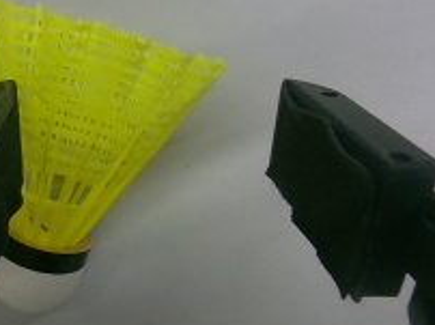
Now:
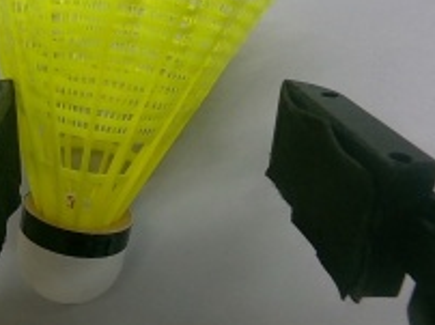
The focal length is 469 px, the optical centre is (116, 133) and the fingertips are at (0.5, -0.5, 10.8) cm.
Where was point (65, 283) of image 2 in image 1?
[32, 295]
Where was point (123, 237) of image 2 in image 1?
[82, 258]
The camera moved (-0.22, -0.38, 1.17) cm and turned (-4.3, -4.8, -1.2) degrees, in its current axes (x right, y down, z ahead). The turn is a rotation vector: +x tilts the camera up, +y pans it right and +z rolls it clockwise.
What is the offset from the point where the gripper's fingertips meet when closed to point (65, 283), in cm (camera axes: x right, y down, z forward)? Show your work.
In image 1: (32, 295)
Lens distortion: small
Without the rotation = (32, 295) rotated by (4.3, 4.8, 1.2) degrees = (71, 254)
Disparity in y = 254 - 283 = -29 px
Pixels from centre = 254 - 133 = 121 px
Depth = (focal length * move down - pixels from centre * move ahead) / disparity = (469 * (-0.38) - 121 * 1.17) / (-29) = (-178.22 - 141.57) / (-29) = -319.79 / (-29) = 11.0 cm
Right of the camera = (x - centre x) * depth / focal length = (65 - 116) * 11.0 / 469 = -1.2 cm
Down from the camera = (y - centre y) * depth / focal length = (283 - 133) * 11.0 / 469 = 3.5 cm
Offset = (right, down, depth) - fingertips = (-1.2, 3.5, 11.0) - (0.5, -0.5, 10.8) = (-1.7, 4.0, 0.2) cm
Between the fingers? no
